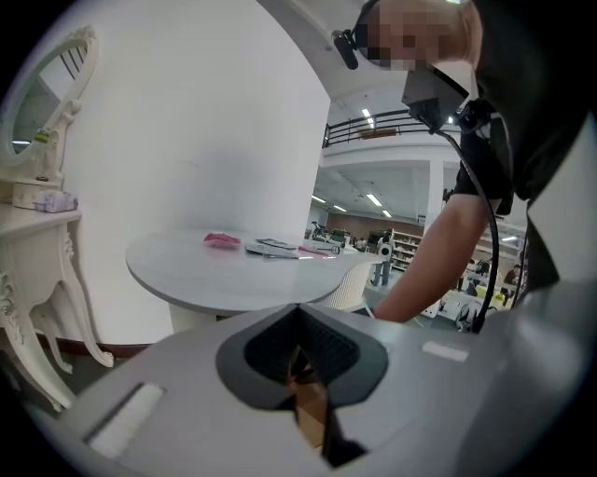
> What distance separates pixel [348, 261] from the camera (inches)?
~20.5in
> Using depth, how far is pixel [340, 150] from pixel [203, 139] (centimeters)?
~291.8cm
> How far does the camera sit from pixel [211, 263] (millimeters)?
~235mm
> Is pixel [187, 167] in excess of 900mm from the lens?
No
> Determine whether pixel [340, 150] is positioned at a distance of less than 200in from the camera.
Yes
